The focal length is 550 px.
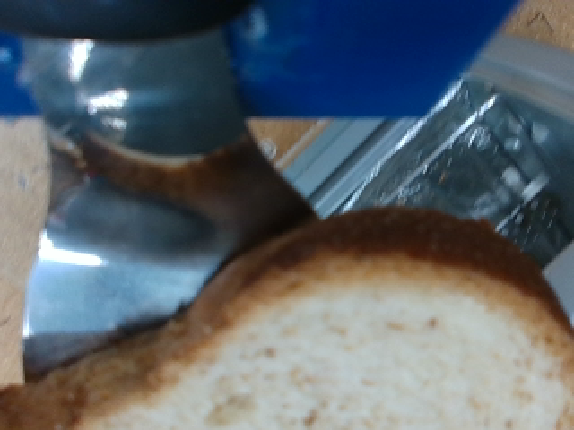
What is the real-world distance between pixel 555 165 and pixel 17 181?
0.340m

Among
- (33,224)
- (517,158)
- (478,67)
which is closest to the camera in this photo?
(478,67)

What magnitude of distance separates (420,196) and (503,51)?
97 mm

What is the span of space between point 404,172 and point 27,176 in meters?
0.251

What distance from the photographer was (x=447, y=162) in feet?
1.119

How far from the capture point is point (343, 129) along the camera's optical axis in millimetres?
351

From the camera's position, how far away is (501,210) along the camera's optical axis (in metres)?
0.363

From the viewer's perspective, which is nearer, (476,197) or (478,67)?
(478,67)

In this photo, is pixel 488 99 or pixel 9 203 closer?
pixel 488 99

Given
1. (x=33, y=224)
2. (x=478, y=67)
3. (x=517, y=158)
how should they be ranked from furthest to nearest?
(x=33, y=224), (x=517, y=158), (x=478, y=67)

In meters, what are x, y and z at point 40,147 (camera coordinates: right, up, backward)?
(-0.171, 0.044, -0.371)

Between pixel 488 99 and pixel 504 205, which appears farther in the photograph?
pixel 504 205

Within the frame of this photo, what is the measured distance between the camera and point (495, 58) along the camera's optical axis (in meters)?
0.293

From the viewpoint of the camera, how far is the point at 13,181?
37.4 cm

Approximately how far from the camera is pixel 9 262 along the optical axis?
39.3 centimetres

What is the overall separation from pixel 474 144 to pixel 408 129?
0.044m

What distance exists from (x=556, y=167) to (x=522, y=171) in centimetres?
4.4

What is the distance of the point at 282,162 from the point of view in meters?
0.399

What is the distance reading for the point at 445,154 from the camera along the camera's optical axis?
33.9 centimetres

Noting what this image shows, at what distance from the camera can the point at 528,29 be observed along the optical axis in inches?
16.61

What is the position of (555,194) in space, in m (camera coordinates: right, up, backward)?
(0.164, 0.012, -0.349)

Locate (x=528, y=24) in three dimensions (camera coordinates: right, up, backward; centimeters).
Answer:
(17.7, 14.3, -42.0)
